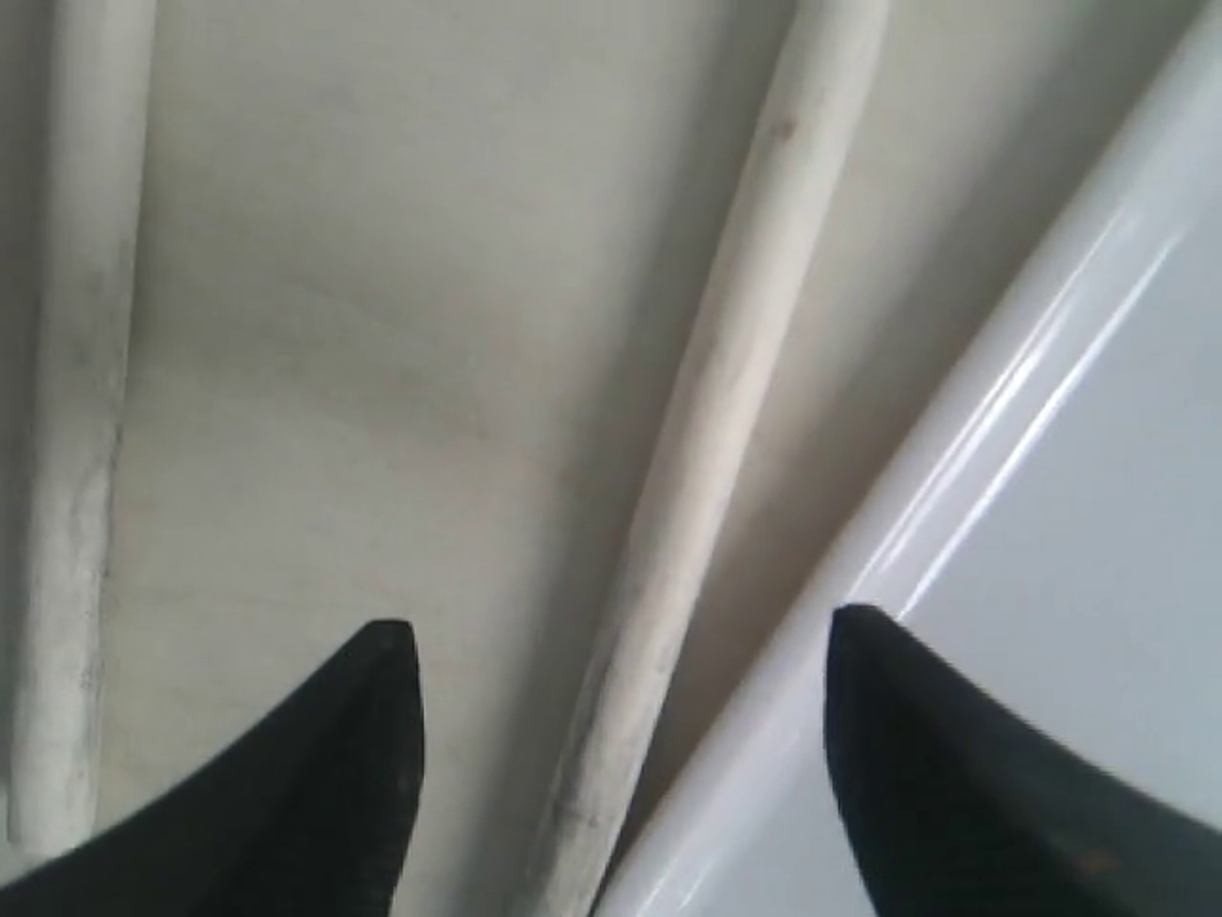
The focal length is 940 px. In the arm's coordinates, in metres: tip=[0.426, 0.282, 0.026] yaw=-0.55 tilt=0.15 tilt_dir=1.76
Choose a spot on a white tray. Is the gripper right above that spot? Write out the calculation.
White tray: pixel (1033, 574)
Spot straight below the gripper: (639, 550)
Gap right in the image: about 0.066 m
Gap up in the image: about -0.001 m
Image right, in the arm's axes = (cos(yaw), sin(yaw)) = (cos(-0.55), sin(-0.55)) = (0.853, -0.523)
Image up, in the arm's axes = (-sin(yaw), cos(yaw)) = (0.523, 0.853)
Move = gap right * image right + gap up * image up = 0.066 * (0.853, -0.523) + (-0.001) * (0.523, 0.853) = (0.056, -0.035) m
New position = tip + move = (0.426, 0.282) + (0.056, -0.035) = (0.482, 0.247) m
Distance to move = sqrt(0.056^2 + (-0.035)^2) = 0.066 m
Lined up (within 0.02 m)? 0.066 >= 0.02, so no
